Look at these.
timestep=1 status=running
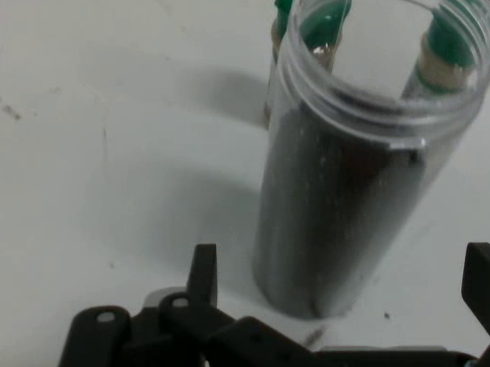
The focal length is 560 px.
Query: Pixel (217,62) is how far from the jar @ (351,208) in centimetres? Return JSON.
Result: {"value_cm": 22.1}
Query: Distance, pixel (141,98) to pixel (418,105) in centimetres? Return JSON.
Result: {"value_cm": 24.9}
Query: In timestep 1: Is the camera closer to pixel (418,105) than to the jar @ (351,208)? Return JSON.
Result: {"value": true}
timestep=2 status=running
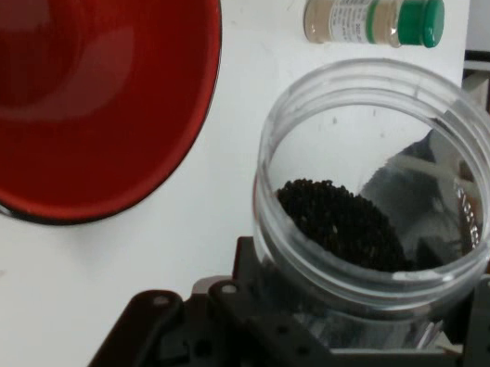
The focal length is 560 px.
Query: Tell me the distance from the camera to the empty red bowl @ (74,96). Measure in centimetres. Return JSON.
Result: {"value_cm": 27.4}
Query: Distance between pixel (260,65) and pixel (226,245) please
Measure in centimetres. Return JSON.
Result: {"value_cm": 13.6}
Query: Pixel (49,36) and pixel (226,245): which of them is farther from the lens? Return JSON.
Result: {"value": "pixel (226,245)"}
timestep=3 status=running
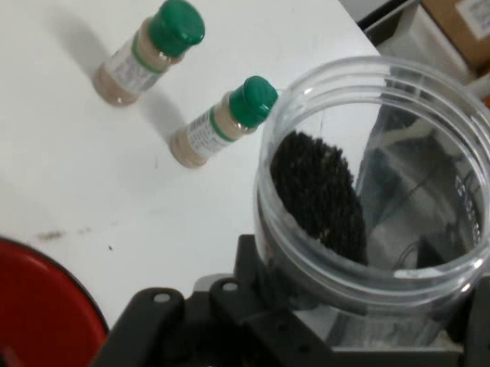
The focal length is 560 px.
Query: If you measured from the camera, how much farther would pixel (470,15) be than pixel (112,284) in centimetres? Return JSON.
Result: {"value_cm": 85.9}
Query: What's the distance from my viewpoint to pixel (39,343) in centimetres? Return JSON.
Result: {"value_cm": 32.0}
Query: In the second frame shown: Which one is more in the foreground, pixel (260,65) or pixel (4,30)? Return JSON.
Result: {"value": "pixel (4,30)"}
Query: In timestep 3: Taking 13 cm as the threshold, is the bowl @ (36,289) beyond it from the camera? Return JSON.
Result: {"value": true}
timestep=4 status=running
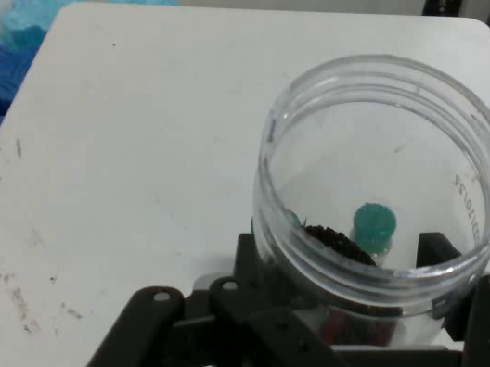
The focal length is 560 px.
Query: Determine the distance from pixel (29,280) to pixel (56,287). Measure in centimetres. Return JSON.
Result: {"value_cm": 2.8}
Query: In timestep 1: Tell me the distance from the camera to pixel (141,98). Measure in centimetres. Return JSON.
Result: {"value_cm": 37.1}
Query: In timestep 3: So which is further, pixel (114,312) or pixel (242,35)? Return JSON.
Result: {"value": "pixel (242,35)"}
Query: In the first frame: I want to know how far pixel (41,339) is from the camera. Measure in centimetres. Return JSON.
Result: {"value_cm": 28.8}
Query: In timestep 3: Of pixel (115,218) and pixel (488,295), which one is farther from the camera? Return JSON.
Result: {"value": "pixel (115,218)"}
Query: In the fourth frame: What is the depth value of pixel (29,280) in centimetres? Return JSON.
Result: {"value_cm": 52.3}
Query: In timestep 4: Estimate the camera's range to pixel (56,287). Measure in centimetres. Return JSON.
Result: {"value_cm": 51.7}
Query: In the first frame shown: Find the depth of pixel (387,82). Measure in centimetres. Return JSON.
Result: {"value_cm": 38.2}
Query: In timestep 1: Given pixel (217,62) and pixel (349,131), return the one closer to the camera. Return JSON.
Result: {"value": "pixel (349,131)"}
